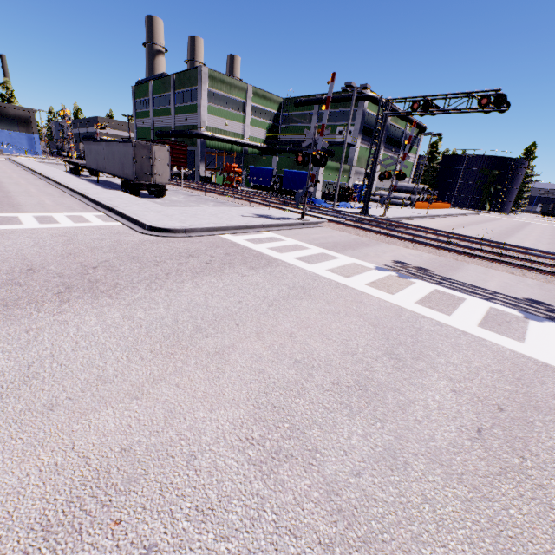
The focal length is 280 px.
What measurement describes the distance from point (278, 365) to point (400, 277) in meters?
6.42

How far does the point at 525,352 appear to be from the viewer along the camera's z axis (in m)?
5.41

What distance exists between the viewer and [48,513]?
7.14 feet

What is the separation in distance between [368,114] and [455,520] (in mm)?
48207

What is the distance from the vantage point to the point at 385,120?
21.8 metres

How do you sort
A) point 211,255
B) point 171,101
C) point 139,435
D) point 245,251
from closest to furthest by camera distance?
point 139,435, point 211,255, point 245,251, point 171,101

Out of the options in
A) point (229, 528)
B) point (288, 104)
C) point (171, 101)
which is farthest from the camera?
point (288, 104)

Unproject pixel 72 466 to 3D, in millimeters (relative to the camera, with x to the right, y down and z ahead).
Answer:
(-1859, 1718, 2516)

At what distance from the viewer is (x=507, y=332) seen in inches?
242

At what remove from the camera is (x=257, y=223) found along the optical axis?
14.0 meters

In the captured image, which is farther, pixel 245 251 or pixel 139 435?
pixel 245 251

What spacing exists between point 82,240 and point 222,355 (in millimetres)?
7525

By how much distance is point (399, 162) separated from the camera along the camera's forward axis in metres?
23.1

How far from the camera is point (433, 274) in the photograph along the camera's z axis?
9.89 meters

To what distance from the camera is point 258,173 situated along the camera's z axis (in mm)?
32906

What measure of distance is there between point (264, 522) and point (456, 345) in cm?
476

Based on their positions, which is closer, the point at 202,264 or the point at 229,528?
the point at 229,528

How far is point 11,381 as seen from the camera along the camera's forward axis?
333 cm

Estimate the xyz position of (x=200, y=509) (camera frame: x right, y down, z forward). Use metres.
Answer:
(-0.64, 1.94, 2.32)

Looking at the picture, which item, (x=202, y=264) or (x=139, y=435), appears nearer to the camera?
(x=139, y=435)

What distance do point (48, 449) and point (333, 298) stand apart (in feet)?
18.3

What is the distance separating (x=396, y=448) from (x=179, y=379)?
2.75 m

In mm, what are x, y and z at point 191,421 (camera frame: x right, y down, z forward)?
(-967, 1608, 3109)
